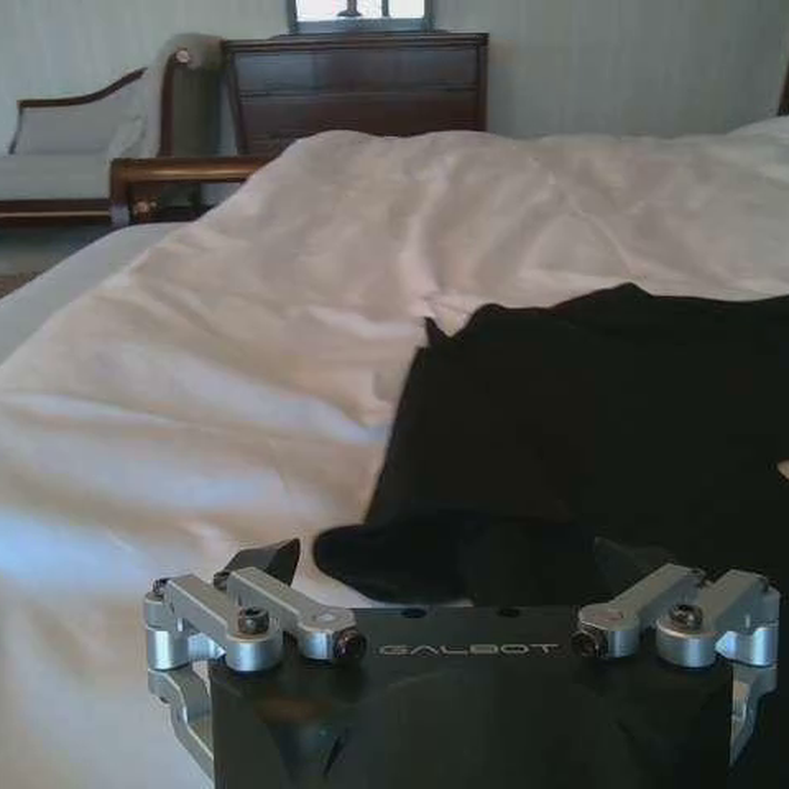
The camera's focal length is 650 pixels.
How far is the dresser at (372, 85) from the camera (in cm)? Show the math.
Actual size ≈ 109.9 cm
Edge pixels: (230, 99), (485, 75)
Size in the image = √((485 − 230)² + (99 − 75)²) = 256 px
Depth = focal length × actual size / size in the image = 650 × 109.9 / 256 = 279.0 cm
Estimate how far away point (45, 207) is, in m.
2.74
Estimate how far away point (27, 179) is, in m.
2.71
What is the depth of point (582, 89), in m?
3.17
